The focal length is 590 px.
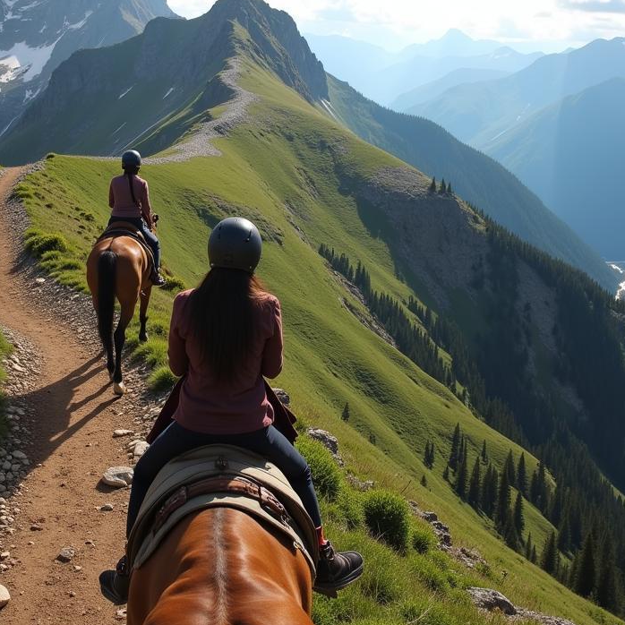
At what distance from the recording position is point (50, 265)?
2318cm

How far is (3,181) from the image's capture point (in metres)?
41.8

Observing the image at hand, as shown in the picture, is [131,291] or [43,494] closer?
[43,494]

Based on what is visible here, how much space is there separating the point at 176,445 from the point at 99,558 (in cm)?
470

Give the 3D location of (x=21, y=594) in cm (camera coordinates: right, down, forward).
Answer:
(-422, 404, 871)

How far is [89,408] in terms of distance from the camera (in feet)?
46.7

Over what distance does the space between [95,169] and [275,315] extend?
6896cm

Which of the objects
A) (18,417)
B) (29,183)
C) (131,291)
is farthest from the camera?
(29,183)

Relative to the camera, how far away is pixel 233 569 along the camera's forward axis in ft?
14.4

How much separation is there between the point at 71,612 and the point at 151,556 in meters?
4.43

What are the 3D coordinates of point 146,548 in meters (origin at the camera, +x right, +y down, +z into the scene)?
(-1.47, 2.07, 5.34)

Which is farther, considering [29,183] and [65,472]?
[29,183]

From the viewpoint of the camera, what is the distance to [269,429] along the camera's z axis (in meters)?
6.42

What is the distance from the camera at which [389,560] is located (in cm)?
1135

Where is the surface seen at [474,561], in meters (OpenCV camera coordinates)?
(5.24, 8.09, 20.39)

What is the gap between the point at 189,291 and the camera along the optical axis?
21.2 feet

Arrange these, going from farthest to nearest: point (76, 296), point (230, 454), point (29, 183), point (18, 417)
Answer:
1. point (29, 183)
2. point (76, 296)
3. point (18, 417)
4. point (230, 454)

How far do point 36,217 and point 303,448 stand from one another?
2515 cm

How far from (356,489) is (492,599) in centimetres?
395

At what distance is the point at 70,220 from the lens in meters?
35.5

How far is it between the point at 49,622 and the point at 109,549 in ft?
5.19

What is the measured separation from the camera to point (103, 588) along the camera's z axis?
6.48m

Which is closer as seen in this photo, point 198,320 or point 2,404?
point 198,320
